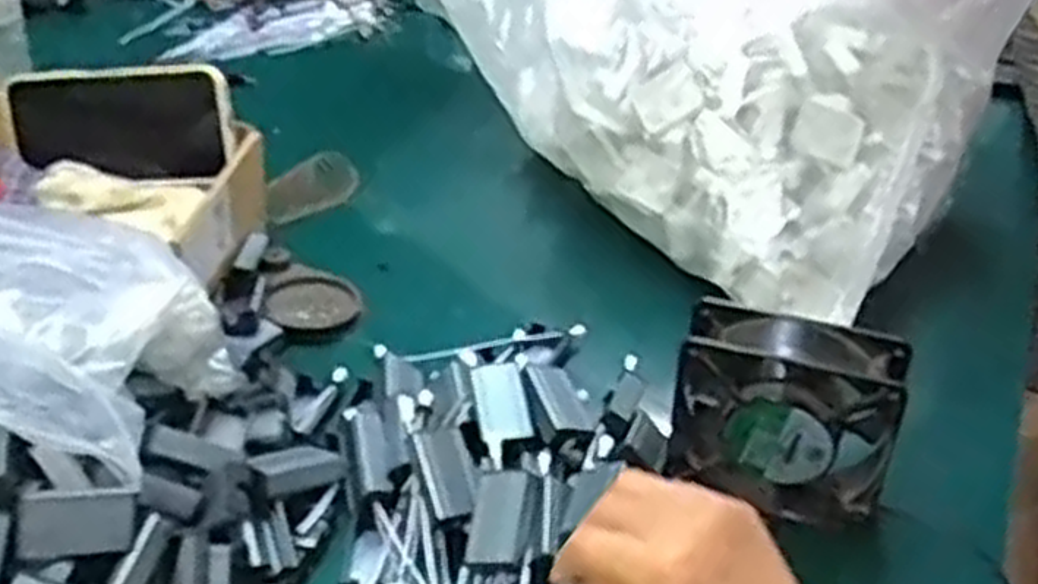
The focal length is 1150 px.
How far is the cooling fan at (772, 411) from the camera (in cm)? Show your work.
Edges: (674, 389), (897, 438)
Physical size ≈ 12.7 cm
Size in the image = sqrt((897 - 674)^2 + (438 - 389)^2) = 228 px
Depth = focal length * physical size / size in the image = 1150 * 12.7 / 228 = 64.1 cm
